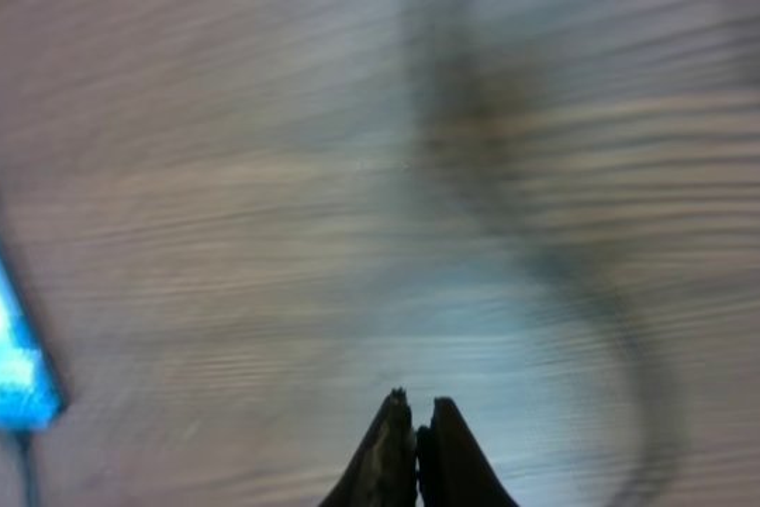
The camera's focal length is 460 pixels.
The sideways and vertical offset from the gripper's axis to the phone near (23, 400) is 20.4cm to the left and 9.0cm down.
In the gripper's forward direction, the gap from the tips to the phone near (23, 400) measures 10.1cm.
